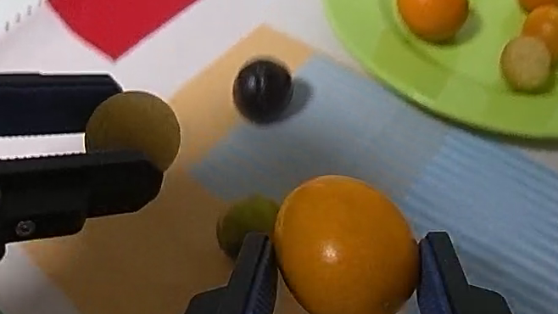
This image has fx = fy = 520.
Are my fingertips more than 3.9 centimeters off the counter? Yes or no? yes
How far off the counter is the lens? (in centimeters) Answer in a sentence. The camera is at 19.2 centimeters.
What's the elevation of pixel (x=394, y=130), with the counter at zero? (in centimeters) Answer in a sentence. Its height is 0.0 centimeters.
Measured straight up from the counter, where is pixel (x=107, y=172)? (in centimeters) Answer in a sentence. It's 9.5 centimeters up.
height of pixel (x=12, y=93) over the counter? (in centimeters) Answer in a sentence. It's 10.3 centimeters up.
